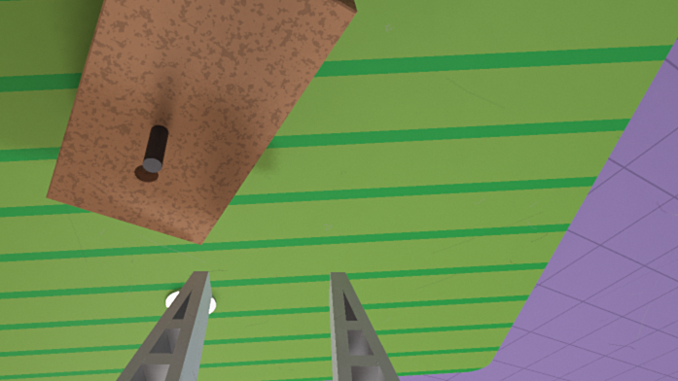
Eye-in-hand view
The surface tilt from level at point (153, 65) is 0°.
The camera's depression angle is 45°.
